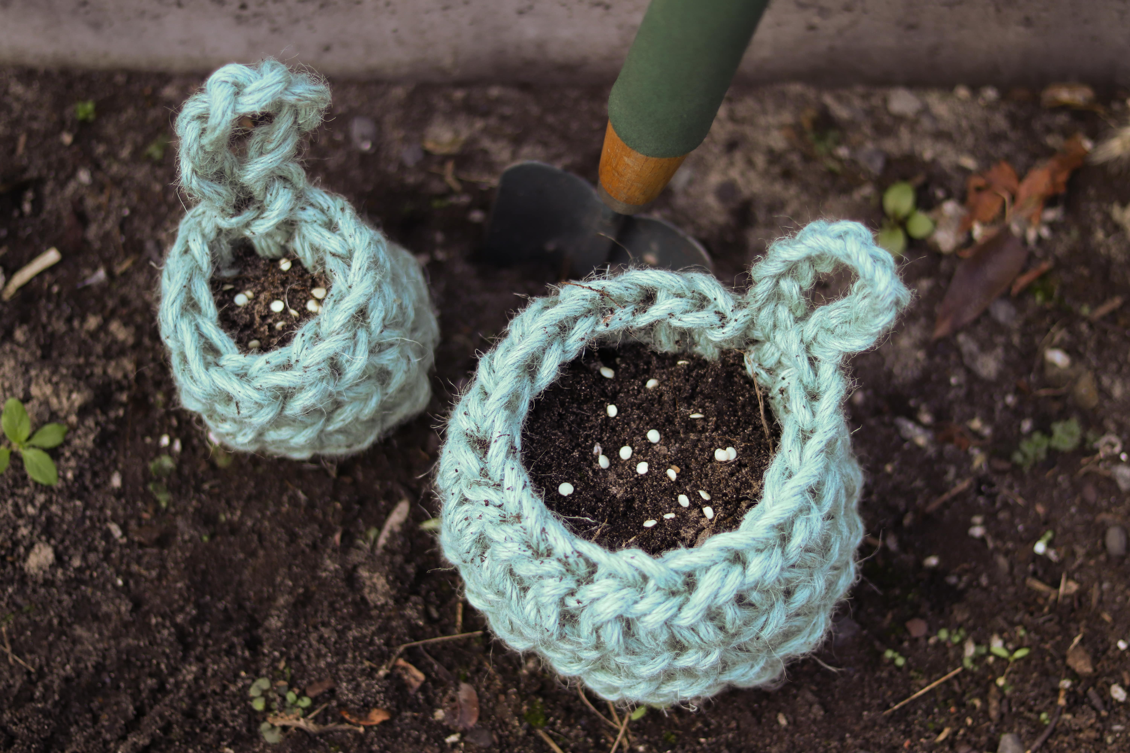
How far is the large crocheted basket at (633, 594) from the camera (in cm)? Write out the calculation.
Opposite edges: (669, 270), (669, 704)
Real size ≈ 10.7 cm
Size in pixels = 704 − 270 = 434 px
Focal length ≈ 2000 px
Distance = focal length × real size ÷ size in pixels = 2000 × 10.7 ÷ 434 = 49.3 cm
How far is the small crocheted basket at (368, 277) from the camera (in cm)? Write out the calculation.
Opposite edges: (225, 64), (343, 455)
Real size ≈ 10.3 cm
Size in pixels = √((343 − 225)² + (455 − 64)²) = 408 px
Distance = focal length × real size ÷ size in pixels = 2000 × 10.3 ÷ 408 = 50.5 cm
